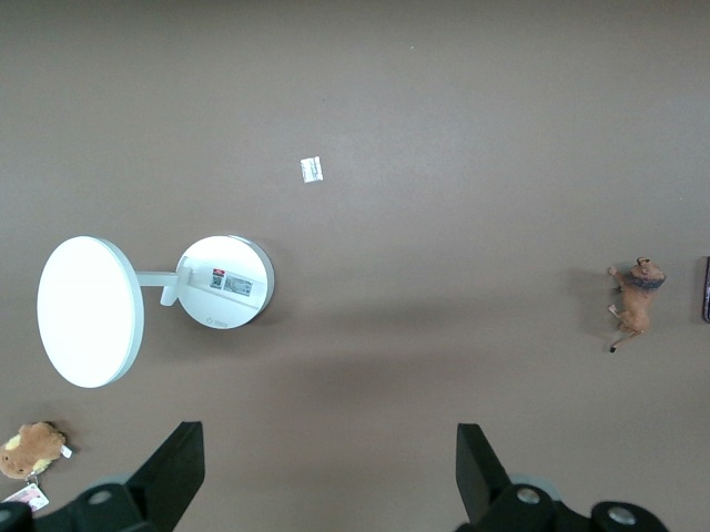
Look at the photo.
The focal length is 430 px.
Operator: Give the 3D distance separating point [417, 392] and the brown plush near [32, 449]. Answer in meters. A rough figure will do. Just the number. If it isn't there, say 'skip'.
Robot: 0.52
Operator: camera to the white scrap distance pls
Answer in meters. A rough figure will do. Just the number. If it isn't there, say 'skip'.
Robot: 0.55
Operator: i need the depth for the disc near [222, 283]
Answer in meters. A rough figure will do. Just the number. If it isn't there, say 'skip'.
Robot: 0.54
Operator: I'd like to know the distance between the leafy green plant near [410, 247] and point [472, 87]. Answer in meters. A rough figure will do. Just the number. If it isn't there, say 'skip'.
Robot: skip
Operator: Along the viewing direction, how far away is point [254, 361]? Answer in meters. A rough figure will do. Just the number.
Robot: 0.58
Operator: Point to the lion statue, then give the depth in meters. If it isn't there, say 'skip'.
Robot: [636, 299], 0.51 meters
